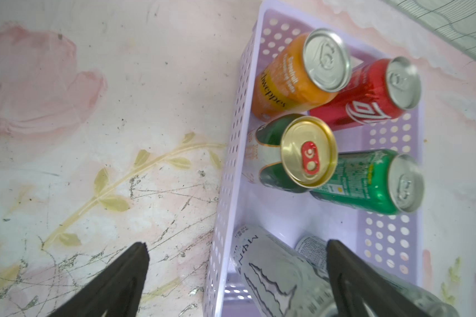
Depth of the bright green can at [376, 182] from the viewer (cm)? Roughly 18.3 cm
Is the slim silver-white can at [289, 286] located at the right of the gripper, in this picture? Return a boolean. True
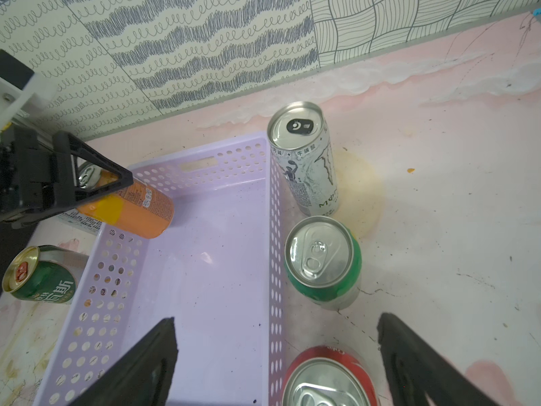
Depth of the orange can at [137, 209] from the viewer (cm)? Roughly 29.9 cm
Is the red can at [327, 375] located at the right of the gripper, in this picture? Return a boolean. True
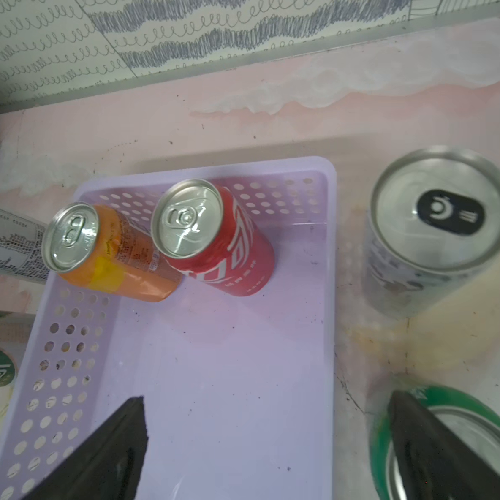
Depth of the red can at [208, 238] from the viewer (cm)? Roughly 18.2 cm
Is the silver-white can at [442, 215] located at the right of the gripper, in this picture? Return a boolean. True
